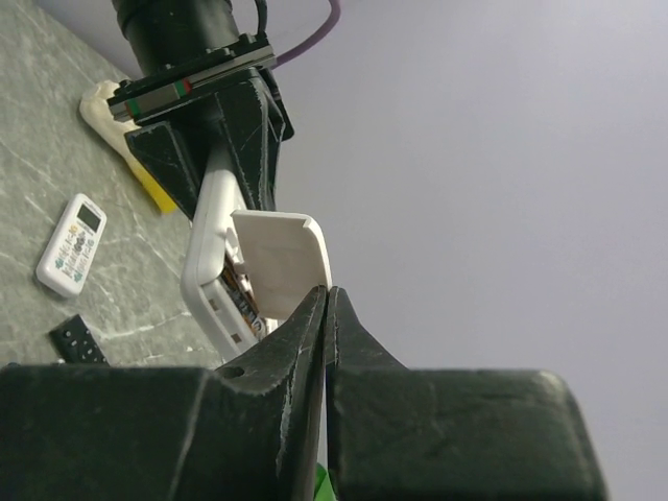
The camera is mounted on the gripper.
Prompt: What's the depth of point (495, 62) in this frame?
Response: 28.8 inches

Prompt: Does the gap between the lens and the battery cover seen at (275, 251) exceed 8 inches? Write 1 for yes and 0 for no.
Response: 0

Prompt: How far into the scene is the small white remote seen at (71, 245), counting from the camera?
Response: 17.7 inches

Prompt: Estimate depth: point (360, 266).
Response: 28.7 inches

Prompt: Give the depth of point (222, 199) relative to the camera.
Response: 6.6 inches

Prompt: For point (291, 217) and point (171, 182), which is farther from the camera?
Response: point (171, 182)

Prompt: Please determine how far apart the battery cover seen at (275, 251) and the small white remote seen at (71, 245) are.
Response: 16.2 inches

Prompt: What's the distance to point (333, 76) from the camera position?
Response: 31.5 inches

